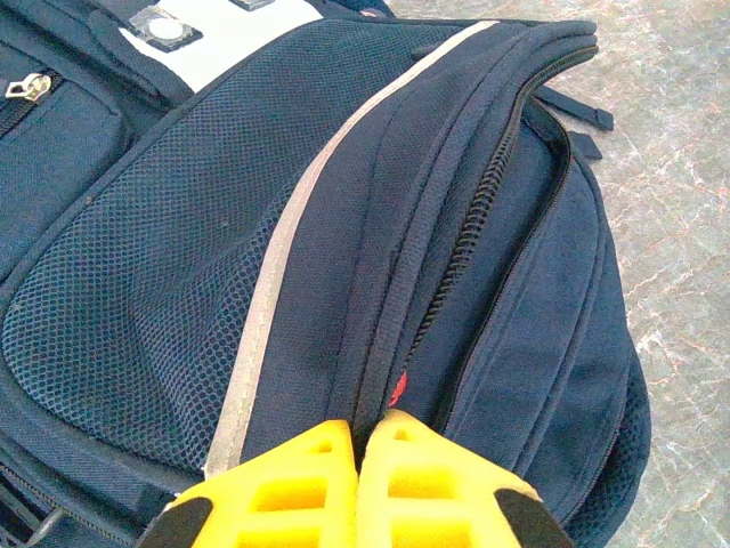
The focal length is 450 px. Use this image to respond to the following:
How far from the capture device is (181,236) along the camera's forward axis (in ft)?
0.442

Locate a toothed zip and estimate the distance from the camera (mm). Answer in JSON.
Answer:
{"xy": [467, 244], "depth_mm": 95}

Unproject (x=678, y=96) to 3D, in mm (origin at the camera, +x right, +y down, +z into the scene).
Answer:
(320, -179, 446)

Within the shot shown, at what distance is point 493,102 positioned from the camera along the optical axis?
0.106 meters

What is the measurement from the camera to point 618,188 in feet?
1.221

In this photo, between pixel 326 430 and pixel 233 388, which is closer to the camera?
pixel 326 430

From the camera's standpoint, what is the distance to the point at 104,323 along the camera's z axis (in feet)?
0.408

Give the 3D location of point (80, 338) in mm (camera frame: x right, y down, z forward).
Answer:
(-76, 17, 121)

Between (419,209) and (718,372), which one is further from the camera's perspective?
(718,372)

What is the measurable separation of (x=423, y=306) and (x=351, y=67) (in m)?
0.116

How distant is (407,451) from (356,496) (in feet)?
0.047

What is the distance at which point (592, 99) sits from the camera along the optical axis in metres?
0.416

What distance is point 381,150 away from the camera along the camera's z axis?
0.384ft

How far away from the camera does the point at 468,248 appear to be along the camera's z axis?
9.6 centimetres

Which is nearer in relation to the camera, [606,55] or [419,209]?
[419,209]

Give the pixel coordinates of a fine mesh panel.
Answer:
[148,297]

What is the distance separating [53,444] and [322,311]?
0.078m

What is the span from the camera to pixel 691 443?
11.32 inches

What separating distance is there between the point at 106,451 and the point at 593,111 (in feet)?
1.466
